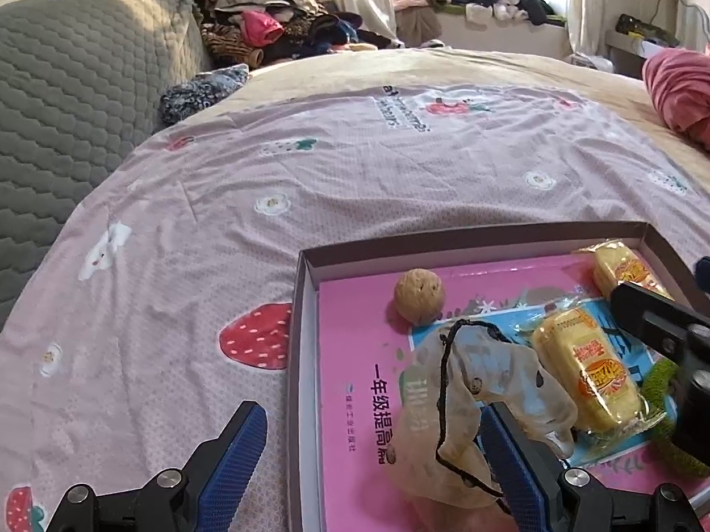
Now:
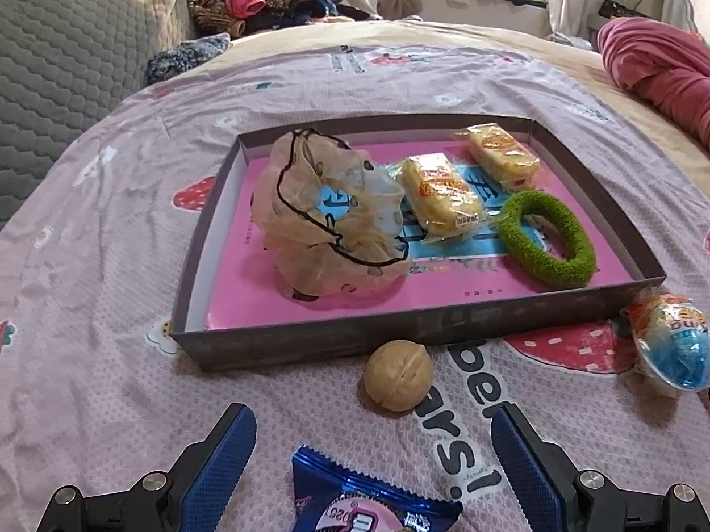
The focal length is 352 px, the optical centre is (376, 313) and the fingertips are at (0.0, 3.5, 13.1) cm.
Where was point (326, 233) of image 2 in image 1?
[491, 496]
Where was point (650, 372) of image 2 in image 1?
out of view
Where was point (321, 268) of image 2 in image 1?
[474, 519]
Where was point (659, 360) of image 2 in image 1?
out of view
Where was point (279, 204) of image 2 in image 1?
[437, 466]
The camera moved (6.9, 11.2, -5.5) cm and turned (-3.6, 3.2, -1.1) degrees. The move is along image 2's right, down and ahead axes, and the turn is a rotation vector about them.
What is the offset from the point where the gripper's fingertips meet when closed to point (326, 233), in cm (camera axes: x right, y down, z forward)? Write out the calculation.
Match in image 1: (491, 496)
Lens distortion: too large to triangulate
Depth ≈ 19.0 cm
Right of the camera = (x - centre x) * depth / focal length = (326 - 376) * 19.0 / 352 = -2.7 cm
Down from the camera = (y - centre y) * depth / focal length = (233 - 313) * 19.0 / 352 = -4.3 cm
Offset = (right, down, depth) - fingertips = (-2.7, -4.3, 19.0) - (0.0, 3.5, 13.1) = (-2.7, -7.8, 5.9) cm
Between the fingers? no
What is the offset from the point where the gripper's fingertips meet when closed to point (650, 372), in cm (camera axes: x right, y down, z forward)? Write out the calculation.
Match in image 1: out of view, so can't triangulate
Depth ≈ 14.1 cm
Right of the camera ≈ 14.3 cm
Down from the camera ≈ 3.1 cm
Offset = (right, down, depth) - fingertips = (14.3, 3.1, 14.1) - (0.0, 3.5, 13.1) = (14.3, -0.4, 1.0) cm
Between the fingers? no
